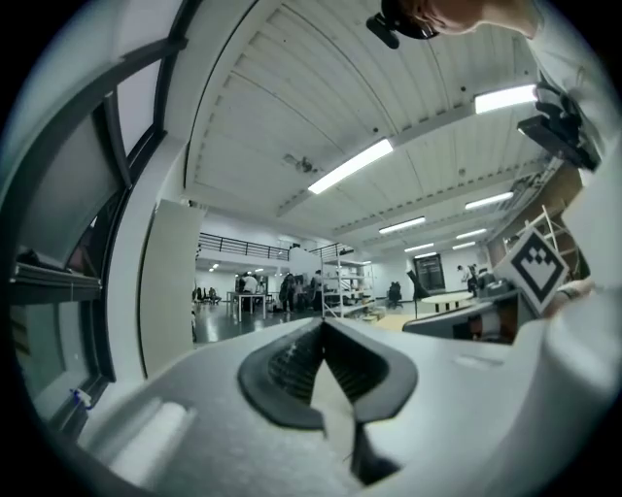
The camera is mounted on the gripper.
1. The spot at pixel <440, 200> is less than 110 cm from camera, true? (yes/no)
no
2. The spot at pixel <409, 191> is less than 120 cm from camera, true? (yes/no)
no
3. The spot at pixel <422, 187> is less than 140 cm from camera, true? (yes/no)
no
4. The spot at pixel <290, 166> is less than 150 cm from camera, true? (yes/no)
no
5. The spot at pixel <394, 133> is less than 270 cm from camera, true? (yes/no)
yes
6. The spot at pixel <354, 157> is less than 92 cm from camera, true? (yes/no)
no
